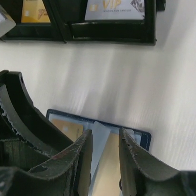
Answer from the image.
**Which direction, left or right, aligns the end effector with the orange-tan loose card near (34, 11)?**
left

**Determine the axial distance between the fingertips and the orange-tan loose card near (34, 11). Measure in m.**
approx. 0.227 meters

